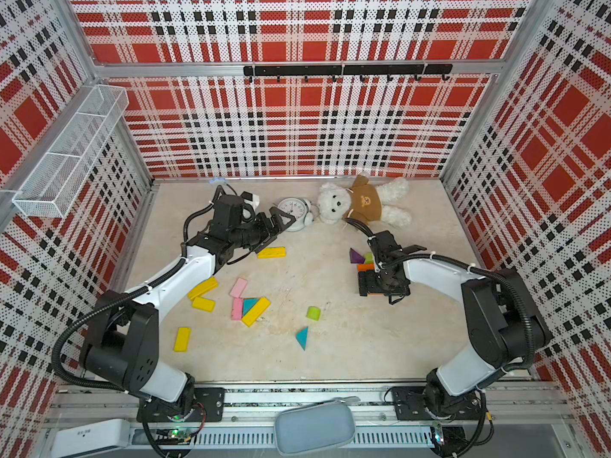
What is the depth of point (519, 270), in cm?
89.3
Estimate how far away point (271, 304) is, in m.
0.912
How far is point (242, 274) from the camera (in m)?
0.970
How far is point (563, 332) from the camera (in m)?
0.757
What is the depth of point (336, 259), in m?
1.026
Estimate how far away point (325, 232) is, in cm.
108.3
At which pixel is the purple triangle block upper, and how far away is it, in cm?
(354, 258), 98.2 cm
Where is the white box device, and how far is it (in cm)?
(82, 438), 65.1 cm
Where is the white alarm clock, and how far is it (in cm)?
(299, 208), 109.0 cm
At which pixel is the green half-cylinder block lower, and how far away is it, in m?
(314, 313), 0.889 m
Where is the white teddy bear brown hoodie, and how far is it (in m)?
(366, 201), 1.063 m
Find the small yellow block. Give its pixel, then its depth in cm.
(202, 304), 90.7 cm
